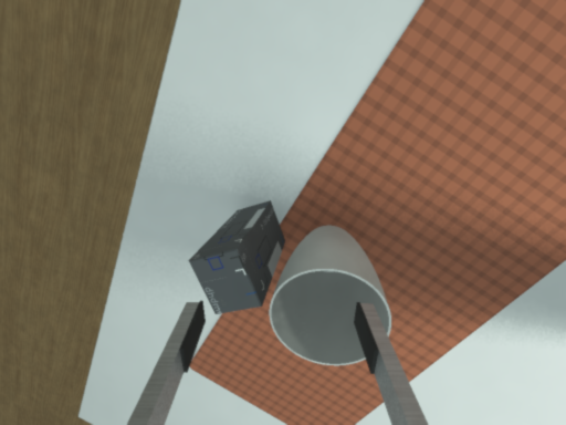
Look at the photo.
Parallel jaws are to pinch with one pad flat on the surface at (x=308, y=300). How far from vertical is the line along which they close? 81 degrees.
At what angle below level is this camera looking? 67 degrees.
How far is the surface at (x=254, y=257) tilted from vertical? 0 degrees.
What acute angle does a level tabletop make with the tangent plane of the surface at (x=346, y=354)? 89 degrees.
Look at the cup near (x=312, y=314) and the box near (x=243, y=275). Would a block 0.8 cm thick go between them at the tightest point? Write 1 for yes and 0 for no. 0
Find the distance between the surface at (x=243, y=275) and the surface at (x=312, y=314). 8.4 cm.
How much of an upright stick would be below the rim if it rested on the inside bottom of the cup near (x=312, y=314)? 9.2 cm.
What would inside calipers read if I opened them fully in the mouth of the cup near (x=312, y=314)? 7.3 cm.
